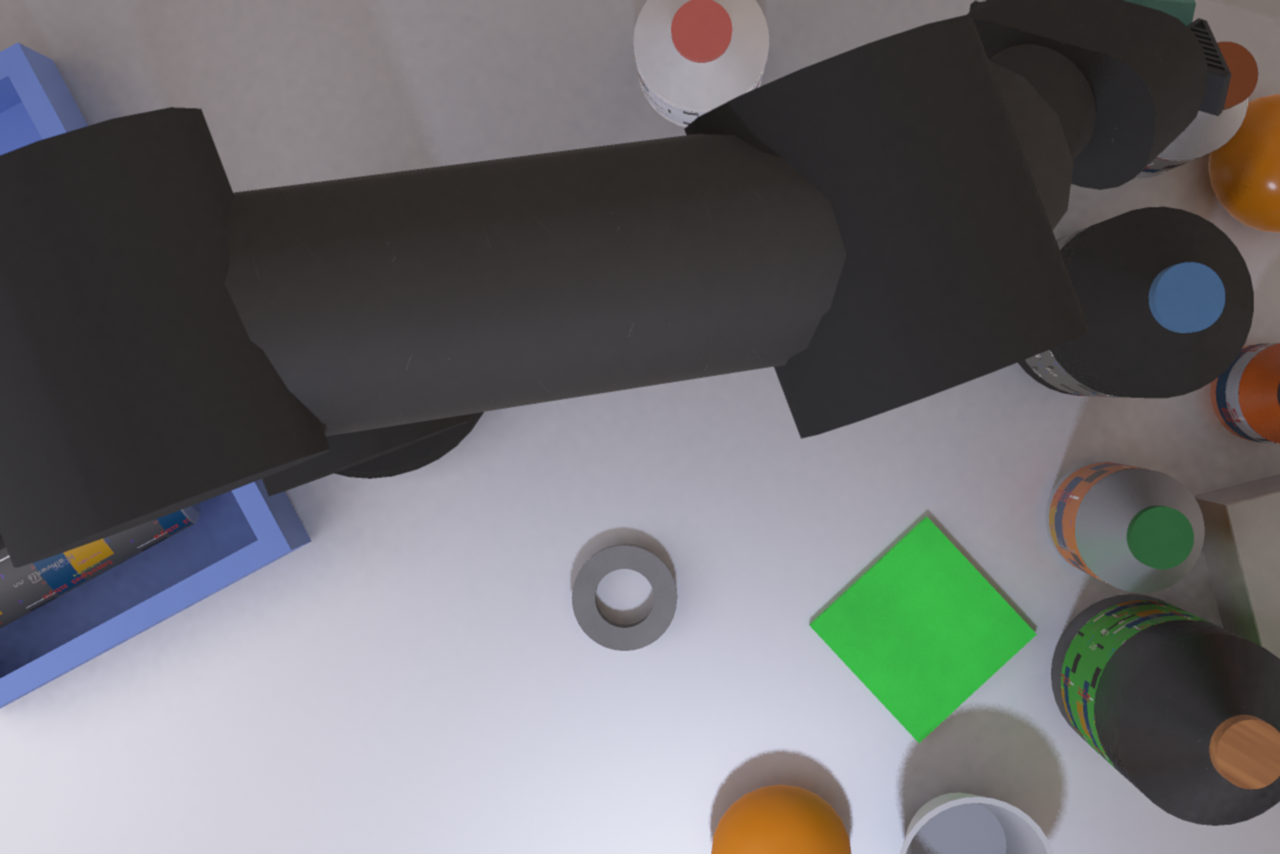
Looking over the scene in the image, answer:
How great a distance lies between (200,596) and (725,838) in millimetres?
304

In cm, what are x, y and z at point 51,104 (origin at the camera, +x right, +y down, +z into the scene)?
(-30.6, -16.8, 138.0)

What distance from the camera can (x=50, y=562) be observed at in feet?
4.575

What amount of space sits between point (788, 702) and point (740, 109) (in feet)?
2.118

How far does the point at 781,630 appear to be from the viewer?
1452 mm

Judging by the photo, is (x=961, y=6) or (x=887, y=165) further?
(x=961, y=6)

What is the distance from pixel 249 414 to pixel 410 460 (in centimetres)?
63.2

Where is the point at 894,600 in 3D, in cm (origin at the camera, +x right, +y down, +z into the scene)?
(13.8, 9.4, 144.2)

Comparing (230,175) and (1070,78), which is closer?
(1070,78)

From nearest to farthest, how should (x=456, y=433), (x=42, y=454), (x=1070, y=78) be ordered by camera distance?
(x=42, y=454) < (x=1070, y=78) < (x=456, y=433)

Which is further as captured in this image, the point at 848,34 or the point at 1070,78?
the point at 848,34

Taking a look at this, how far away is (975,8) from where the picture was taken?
102.9cm

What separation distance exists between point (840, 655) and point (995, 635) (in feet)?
0.278

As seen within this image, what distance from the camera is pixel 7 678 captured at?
1.385m

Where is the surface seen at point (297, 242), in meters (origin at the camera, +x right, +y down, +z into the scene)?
(-0.104, -0.056, 0.806)

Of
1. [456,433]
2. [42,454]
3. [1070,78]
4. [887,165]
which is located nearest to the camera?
[42,454]

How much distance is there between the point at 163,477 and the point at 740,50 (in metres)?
0.616

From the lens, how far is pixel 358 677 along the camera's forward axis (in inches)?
57.36

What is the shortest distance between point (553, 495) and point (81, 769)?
30.1 cm

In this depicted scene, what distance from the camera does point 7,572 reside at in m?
1.393

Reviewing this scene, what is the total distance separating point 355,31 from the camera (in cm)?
145.1

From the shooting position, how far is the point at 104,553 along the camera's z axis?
140.0 centimetres

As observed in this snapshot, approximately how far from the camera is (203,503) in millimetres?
1454
